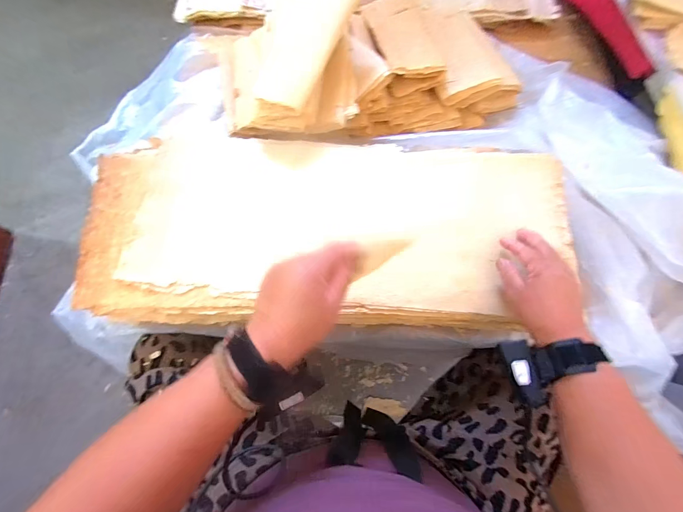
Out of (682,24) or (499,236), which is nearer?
(499,236)

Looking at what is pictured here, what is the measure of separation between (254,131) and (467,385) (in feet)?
1.930

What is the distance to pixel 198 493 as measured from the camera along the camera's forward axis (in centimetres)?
39.3

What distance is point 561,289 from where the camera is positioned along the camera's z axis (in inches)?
14.73

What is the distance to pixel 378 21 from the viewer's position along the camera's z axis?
0.649 m

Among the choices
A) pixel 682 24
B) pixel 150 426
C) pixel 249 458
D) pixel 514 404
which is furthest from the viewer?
pixel 682 24

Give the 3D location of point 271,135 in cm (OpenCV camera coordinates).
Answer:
(-13.1, -22.8, 59.1)

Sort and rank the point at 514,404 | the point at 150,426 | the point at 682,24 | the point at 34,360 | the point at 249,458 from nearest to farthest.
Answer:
the point at 150,426 < the point at 249,458 < the point at 514,404 < the point at 682,24 < the point at 34,360

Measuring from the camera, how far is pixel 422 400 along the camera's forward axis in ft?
1.899

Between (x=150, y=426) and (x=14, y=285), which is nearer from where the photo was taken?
(x=150, y=426)

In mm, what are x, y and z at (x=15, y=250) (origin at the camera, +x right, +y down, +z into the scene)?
(-1130, -19, 1086)

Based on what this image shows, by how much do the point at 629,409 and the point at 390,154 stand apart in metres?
0.446

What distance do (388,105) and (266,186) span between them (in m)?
0.290

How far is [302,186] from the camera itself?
0.543 m

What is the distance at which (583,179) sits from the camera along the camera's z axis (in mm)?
491

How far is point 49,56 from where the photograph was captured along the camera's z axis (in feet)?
4.271

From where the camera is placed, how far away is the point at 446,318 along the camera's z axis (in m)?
0.452

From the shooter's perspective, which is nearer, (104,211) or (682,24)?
(104,211)

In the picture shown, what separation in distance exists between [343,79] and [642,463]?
62.9 cm

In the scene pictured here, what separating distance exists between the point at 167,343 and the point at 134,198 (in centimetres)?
24.1

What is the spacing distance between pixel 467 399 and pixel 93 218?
0.667 m

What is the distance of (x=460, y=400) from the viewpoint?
535 millimetres

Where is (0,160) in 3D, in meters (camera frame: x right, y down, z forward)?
(-1.360, -0.382, 1.252)
